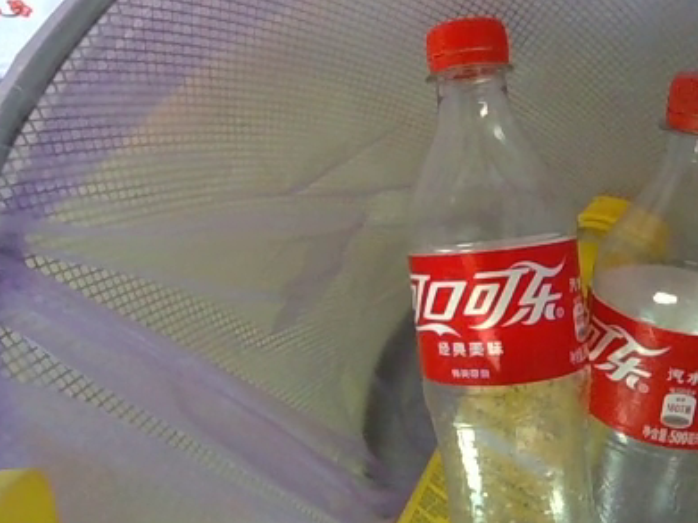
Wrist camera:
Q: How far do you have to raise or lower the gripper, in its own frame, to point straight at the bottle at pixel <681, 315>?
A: Move the gripper 51 mm down.
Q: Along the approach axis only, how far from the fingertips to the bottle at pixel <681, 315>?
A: Still 125 mm.
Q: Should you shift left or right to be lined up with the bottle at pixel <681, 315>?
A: Confirmed: right.
